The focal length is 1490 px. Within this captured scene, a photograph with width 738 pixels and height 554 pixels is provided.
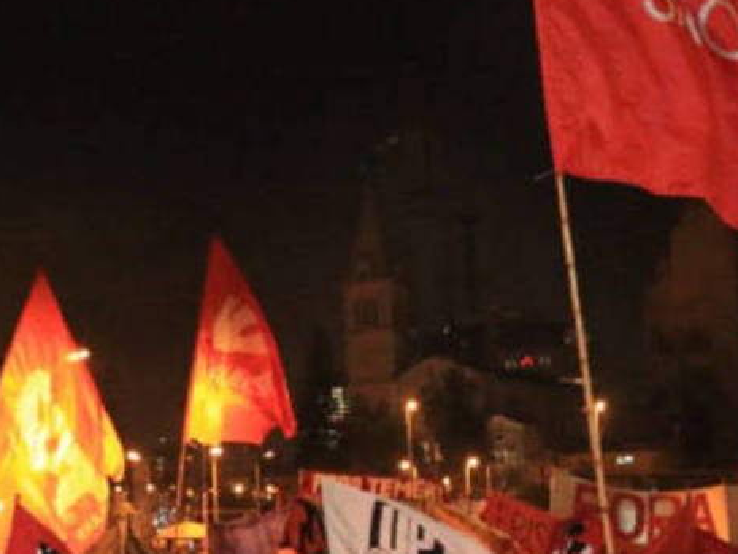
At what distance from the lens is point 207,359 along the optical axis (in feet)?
56.5

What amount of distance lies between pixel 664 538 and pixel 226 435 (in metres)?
6.13

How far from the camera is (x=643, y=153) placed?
22.6ft

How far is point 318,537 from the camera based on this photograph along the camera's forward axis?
14090mm

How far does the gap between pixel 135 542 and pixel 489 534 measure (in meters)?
26.8

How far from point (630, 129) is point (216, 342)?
10.9 m

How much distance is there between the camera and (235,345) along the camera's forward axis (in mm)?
17321

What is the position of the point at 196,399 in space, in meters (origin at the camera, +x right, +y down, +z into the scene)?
(-1.99, 1.41, 17.10)

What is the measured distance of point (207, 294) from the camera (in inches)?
680

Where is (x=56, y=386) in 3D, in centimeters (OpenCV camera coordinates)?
(-335, 117, 1578)

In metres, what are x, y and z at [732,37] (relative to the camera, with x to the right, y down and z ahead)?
(1.67, -1.10, 7.15)

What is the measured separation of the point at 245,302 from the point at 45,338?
2.60 metres

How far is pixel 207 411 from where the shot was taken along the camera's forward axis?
1715 cm

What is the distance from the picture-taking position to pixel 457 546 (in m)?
8.25

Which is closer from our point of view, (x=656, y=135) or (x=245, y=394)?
(x=656, y=135)

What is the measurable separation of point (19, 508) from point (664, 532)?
18.3 ft

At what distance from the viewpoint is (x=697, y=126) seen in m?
6.99

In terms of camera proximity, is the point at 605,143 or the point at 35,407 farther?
the point at 35,407

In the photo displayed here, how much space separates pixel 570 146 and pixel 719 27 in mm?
1020

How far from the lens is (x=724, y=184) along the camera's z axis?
6.99m
